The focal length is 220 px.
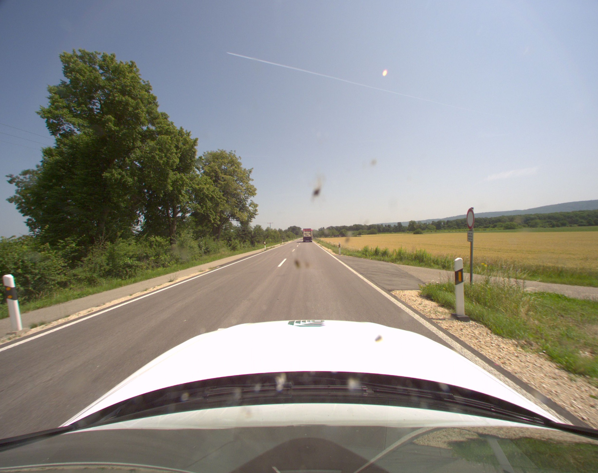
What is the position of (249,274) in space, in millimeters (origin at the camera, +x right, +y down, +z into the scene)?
(-2227, 1636, 9344)

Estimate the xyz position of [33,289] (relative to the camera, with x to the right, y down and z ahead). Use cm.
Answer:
(-958, 192, 795)

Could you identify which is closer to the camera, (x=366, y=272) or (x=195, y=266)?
(x=366, y=272)

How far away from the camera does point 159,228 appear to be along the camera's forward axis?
2335 centimetres

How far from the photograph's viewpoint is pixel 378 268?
1077 centimetres

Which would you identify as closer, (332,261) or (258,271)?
(258,271)

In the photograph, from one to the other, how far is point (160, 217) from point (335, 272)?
21.0 meters

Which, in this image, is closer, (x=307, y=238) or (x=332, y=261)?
(x=332, y=261)

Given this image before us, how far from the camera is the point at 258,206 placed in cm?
3840

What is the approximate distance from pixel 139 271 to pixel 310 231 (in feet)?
157

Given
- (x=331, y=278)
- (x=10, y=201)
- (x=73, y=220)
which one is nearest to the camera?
(x=331, y=278)

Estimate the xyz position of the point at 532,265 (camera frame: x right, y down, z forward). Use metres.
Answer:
(12.91, 1.69, 12.59)

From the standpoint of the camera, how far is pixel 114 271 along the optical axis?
1102cm

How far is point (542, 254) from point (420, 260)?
12.0m

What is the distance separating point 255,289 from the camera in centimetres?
657

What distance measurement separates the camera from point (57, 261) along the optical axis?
907cm

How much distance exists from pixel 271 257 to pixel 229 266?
4514 mm

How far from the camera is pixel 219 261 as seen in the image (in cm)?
1914

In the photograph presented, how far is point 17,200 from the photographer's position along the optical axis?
28.9 meters

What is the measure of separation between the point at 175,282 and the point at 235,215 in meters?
29.7

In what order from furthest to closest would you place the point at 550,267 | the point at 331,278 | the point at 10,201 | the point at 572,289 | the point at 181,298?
the point at 10,201
the point at 550,267
the point at 572,289
the point at 331,278
the point at 181,298

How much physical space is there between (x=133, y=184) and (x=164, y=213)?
9.50m

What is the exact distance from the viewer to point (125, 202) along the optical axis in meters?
15.8
